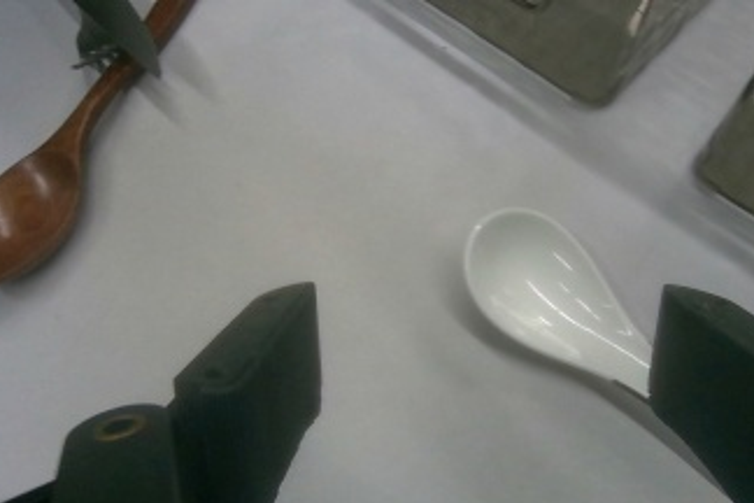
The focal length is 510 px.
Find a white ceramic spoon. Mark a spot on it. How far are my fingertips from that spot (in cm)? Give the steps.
Where the fingertips would meet: pixel (479, 309), depth ≈ 11.2 cm
White ceramic spoon: pixel (541, 285), depth ≈ 17.3 cm
Forward = object depth - fingertip depth = 17.3 - 11.2 = 6.1 cm
Right of the fingertips ≈ 2.6 cm
Down from the fingertips ≈ -0.5 cm
Straight-line distance = √(forward² + right² + down²) = √(6.1² + 2.6² + (-0.5)²) = 6.6 cm
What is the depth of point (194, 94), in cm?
22.7
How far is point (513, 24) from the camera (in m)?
0.209
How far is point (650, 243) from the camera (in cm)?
19.2
